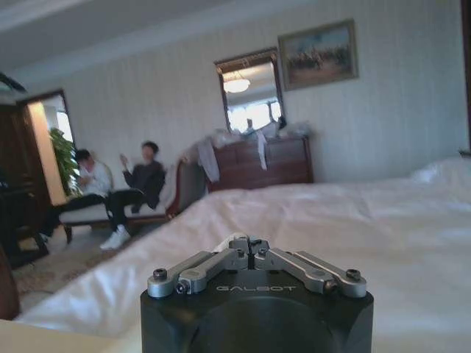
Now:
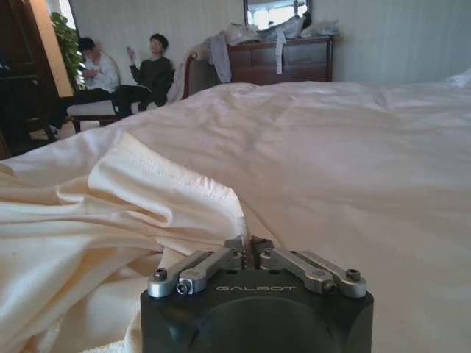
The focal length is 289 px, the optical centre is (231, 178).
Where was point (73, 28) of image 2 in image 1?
[71, 140]
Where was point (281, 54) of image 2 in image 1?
[263, 152]
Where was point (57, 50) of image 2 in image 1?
[52, 160]
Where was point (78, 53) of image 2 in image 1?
[72, 160]
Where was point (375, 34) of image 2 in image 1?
[343, 129]
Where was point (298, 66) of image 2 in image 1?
[280, 161]
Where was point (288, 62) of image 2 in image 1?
[270, 158]
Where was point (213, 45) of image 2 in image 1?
[200, 149]
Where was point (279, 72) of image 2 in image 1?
[264, 168]
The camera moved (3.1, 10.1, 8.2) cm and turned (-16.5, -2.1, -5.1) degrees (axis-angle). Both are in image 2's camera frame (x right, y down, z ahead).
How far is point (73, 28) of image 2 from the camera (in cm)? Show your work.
Match in image 1: (71, 140)
Lens distortion: small
Corrected for the turn = (71, 140) rotated by (16.5, 2.1, 5.1) degrees = (79, 36)
Shift in y = 36 - 28 = 8 px, too small to triangulate
Depth by eye ~ 405.4 cm
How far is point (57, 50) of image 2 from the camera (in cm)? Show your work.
Match in image 1: (52, 160)
Lens distortion: small
Corrected for the turn = (52, 160) rotated by (16.5, 2.1, 5.1) degrees = (61, 57)
Shift in y = 57 - 50 = 7 px, too small to triangulate
Depth by eye ~ 465.2 cm
